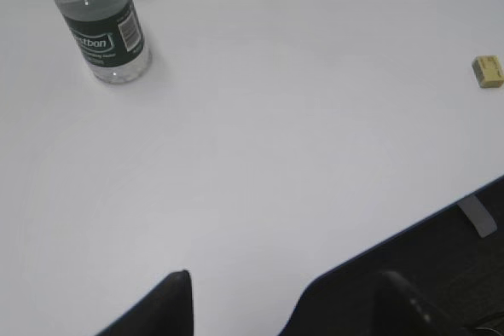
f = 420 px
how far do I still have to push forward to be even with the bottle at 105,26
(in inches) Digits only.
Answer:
11
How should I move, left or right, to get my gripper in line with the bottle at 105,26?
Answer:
left
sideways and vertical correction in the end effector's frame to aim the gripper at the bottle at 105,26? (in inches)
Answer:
6 to the left, 3 up
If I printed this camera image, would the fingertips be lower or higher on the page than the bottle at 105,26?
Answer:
lower
